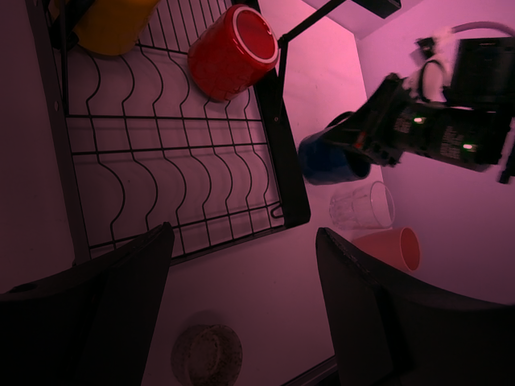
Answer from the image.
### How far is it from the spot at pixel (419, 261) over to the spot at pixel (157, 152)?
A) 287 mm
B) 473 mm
B

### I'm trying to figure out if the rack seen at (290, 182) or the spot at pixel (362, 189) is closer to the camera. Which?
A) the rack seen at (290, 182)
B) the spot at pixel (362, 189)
A

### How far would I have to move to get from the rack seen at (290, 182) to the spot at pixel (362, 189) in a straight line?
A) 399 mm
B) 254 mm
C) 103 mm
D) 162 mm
D

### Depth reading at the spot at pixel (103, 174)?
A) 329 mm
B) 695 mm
A

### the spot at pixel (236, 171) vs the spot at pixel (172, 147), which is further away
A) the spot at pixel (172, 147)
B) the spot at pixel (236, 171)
B

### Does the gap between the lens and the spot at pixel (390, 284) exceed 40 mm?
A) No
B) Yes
B

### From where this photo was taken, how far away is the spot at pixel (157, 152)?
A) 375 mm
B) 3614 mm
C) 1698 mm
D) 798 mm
A

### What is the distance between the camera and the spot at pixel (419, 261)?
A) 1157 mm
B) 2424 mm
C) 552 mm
C

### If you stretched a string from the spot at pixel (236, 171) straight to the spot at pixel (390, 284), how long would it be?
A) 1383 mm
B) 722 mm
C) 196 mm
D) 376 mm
D

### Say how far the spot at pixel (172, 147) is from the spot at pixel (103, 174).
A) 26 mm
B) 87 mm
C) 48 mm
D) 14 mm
B

